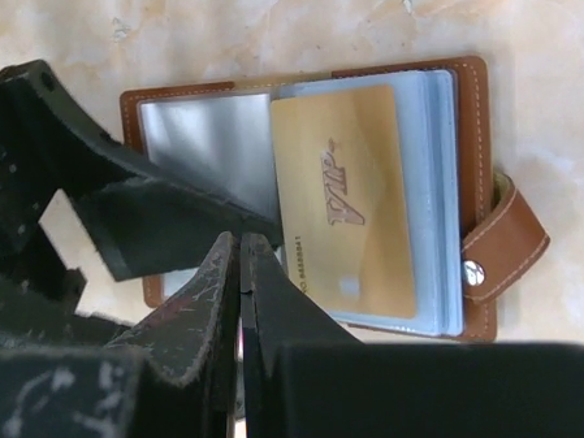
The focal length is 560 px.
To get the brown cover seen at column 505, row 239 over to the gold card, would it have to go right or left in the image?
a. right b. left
b
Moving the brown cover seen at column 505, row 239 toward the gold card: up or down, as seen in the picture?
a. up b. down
a
